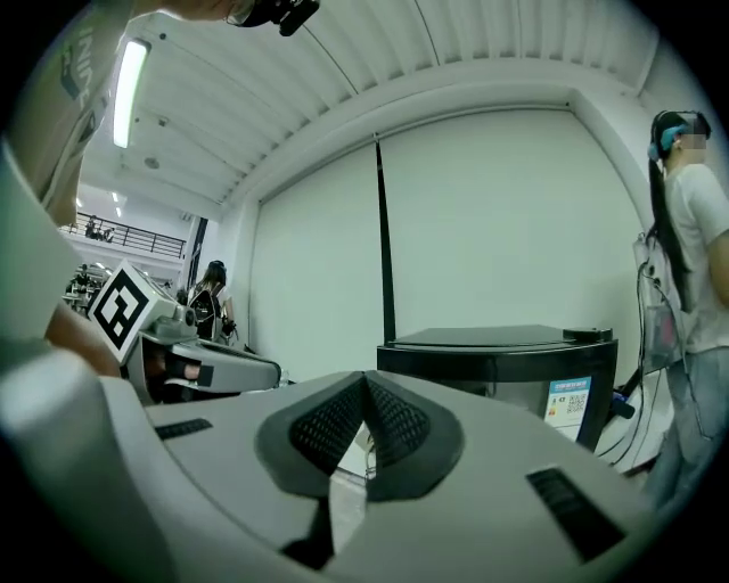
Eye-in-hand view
can see the fridge: Y
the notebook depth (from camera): no notebook visible
farthest of point (226, 263) and point (219, 218): point (219, 218)
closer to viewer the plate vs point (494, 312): not in frame
